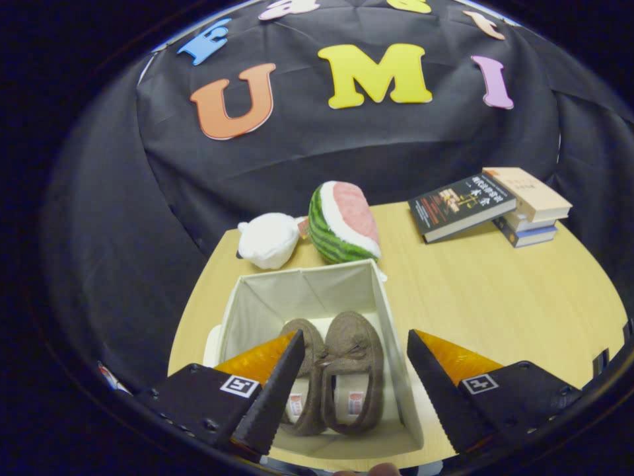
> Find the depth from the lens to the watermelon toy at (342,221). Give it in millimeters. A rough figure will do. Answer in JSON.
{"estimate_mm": 405}
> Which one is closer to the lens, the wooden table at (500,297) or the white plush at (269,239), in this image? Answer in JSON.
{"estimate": "wooden table"}
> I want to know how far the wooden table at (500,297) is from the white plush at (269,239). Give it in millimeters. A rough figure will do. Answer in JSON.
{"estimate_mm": 501}
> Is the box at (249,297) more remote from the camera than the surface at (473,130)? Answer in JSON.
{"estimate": false}
